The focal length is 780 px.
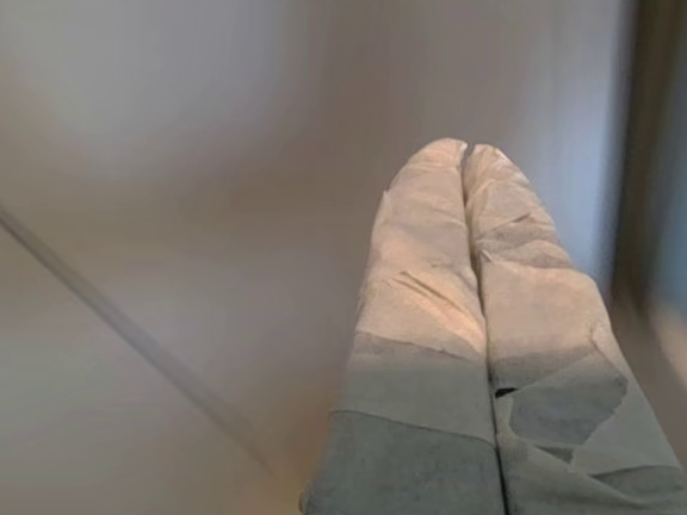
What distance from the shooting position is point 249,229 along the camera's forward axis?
70.0 centimetres

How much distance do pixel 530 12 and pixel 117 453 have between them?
0.656 metres

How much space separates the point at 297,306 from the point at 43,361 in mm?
251

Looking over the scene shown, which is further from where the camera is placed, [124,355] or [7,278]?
[124,355]

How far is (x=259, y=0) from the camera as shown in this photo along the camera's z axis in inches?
20.19

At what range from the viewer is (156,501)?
107.6cm

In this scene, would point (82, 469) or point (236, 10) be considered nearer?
point (236, 10)

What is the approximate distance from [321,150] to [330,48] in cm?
10.6

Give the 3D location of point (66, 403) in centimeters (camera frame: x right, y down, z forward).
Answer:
(-27.1, 14.1, 79.2)

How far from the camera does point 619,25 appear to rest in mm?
706

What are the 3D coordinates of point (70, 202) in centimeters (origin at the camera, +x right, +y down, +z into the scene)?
(-20.0, -4.2, 58.6)

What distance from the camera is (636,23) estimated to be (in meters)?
0.736

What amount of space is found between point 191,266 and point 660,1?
49.3 centimetres

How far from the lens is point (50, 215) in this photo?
585mm

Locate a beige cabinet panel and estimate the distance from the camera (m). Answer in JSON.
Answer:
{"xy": [106, 74], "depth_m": 0.510}

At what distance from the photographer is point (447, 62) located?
64.0 cm

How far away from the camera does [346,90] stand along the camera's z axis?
0.614 m

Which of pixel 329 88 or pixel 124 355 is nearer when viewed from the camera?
pixel 329 88
